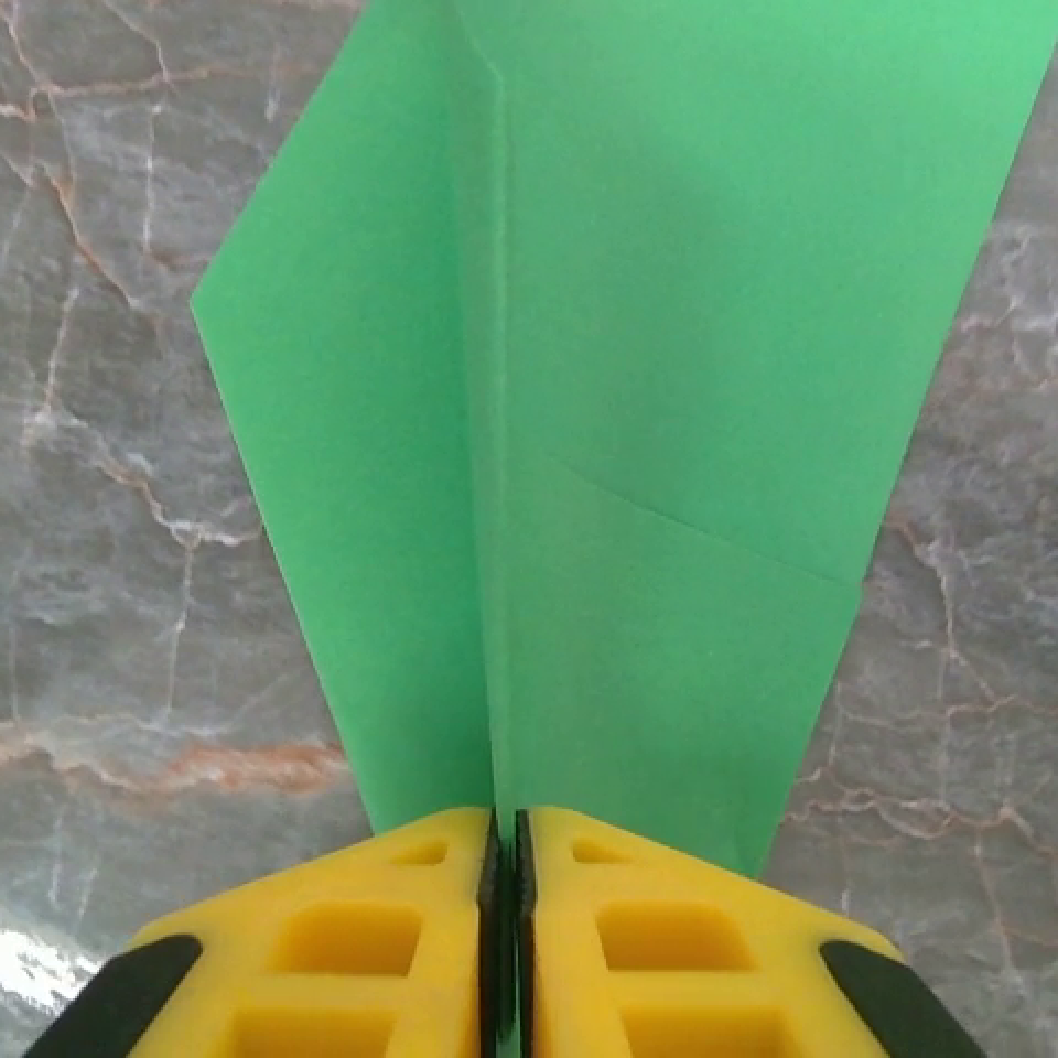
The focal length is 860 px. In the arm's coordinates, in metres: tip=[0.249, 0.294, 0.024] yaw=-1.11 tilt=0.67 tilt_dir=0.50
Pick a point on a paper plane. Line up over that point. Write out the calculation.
Paper plane: pixel (679, 375)
Where the gripper would land: (517, 832)
Offset right in the picture: about 0.021 m
Offset up in the picture: about 0.056 m
Picture right, in the arm's axes = (cos(yaw), sin(yaw)) = (cos(-1.11), sin(-1.11)) = (0.445, -0.896)
Picture up, in the arm's axes = (-sin(yaw), cos(yaw)) = (0.896, 0.445)
Move = offset right * picture right + offset up * picture up = 0.021 * (0.445, -0.896) + 0.056 * (0.896, 0.445) = (0.060, 0.006) m
Target = tip + move = (0.249, 0.294) + (0.060, 0.006) = (0.309, 0.300) m
Distance to move = sqrt(0.060^2 + 0.006^2) = 0.060 m
Lined up before the move (within 0.02 m)? 0.060 >= 0.02, so no
